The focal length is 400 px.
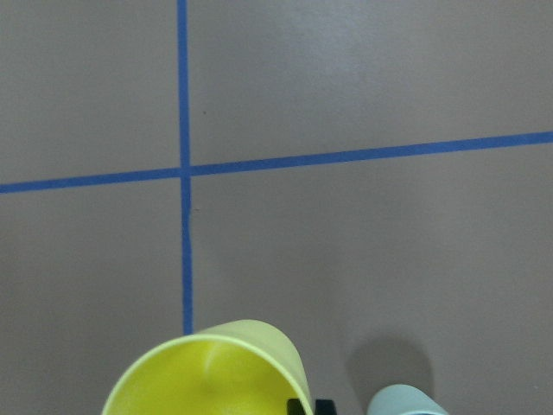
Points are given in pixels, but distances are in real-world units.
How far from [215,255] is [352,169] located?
0.151 meters

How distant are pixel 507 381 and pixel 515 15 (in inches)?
12.85

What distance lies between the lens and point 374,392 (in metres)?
0.350

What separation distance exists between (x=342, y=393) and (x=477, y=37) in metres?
0.345

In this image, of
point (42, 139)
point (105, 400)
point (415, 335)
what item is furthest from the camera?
point (42, 139)

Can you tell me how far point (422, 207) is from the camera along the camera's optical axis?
14.13 inches

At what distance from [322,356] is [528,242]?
0.206m

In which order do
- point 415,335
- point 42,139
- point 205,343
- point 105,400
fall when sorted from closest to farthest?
point 205,343 → point 415,335 → point 105,400 → point 42,139

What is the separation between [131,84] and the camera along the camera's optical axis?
401 millimetres

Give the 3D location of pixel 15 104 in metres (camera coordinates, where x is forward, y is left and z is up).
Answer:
(0.413, 0.272, 0.106)

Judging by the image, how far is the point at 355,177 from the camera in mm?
368

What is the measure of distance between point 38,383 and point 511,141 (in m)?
0.497

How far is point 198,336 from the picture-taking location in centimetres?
18.8

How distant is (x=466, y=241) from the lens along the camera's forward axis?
1.156ft

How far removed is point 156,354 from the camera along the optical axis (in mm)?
172

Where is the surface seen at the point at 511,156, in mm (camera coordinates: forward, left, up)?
(353, -208, 44)

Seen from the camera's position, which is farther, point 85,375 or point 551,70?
point 85,375

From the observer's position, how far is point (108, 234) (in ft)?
1.277

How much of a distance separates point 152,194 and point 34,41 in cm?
21.1

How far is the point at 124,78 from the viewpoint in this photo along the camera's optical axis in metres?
0.402

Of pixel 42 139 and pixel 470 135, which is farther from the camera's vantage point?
pixel 42 139

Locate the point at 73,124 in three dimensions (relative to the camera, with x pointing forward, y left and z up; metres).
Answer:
(0.404, 0.206, 0.082)
